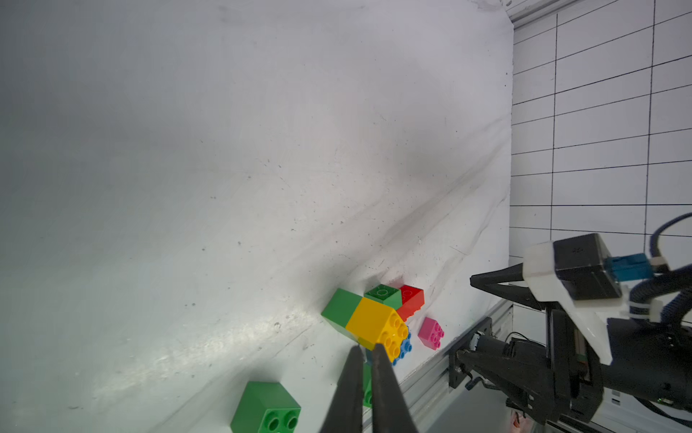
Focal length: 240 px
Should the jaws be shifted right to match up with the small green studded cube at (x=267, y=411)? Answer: No
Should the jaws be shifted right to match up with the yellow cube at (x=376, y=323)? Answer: Yes
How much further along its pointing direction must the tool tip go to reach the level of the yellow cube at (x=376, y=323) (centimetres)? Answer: 8.3 cm
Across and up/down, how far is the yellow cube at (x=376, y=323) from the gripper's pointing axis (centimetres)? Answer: 1.6 cm to the right, then 7.9 cm down
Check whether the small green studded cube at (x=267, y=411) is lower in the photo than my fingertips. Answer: Yes
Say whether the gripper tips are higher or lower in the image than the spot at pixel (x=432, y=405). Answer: Higher
